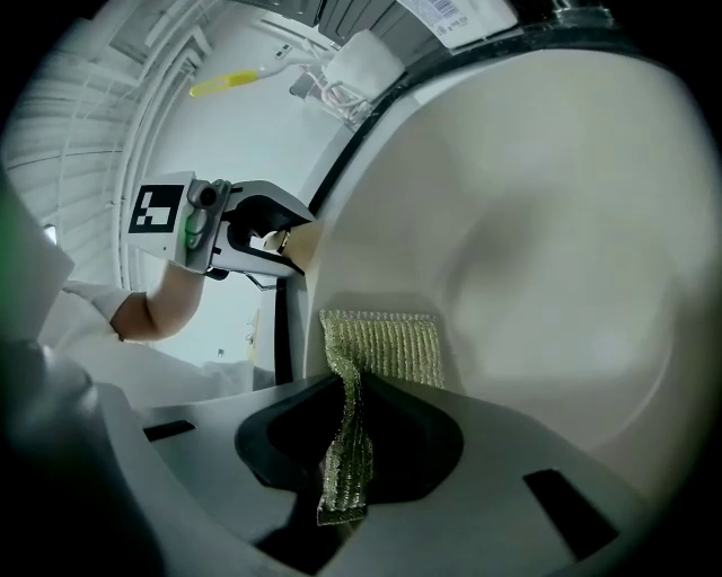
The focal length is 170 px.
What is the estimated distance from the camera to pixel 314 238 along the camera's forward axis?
0.146 meters

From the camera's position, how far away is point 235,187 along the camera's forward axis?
148 millimetres

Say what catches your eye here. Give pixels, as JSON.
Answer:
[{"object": "pan", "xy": [530, 260]}, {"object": "green-gold mesh scrubber", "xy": [384, 351]}]

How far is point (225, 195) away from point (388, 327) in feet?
0.680

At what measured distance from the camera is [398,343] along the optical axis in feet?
0.363

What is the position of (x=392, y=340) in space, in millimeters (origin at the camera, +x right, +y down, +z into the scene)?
(23, 36, 111)

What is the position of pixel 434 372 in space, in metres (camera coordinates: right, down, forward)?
(0.054, 0.061, 0.108)

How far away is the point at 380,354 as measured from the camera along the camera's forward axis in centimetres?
10.9

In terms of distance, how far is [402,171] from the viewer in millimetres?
117

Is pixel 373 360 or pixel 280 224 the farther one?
pixel 280 224

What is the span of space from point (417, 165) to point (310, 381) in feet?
0.564

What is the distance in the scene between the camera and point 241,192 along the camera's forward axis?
149mm

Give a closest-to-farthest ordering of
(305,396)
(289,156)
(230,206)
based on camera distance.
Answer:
(305,396) → (230,206) → (289,156)

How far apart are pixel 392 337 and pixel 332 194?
192 millimetres

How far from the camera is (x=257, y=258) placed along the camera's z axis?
150 mm

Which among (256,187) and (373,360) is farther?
(256,187)

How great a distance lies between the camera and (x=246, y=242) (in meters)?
0.182

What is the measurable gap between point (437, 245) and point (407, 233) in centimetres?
2.6
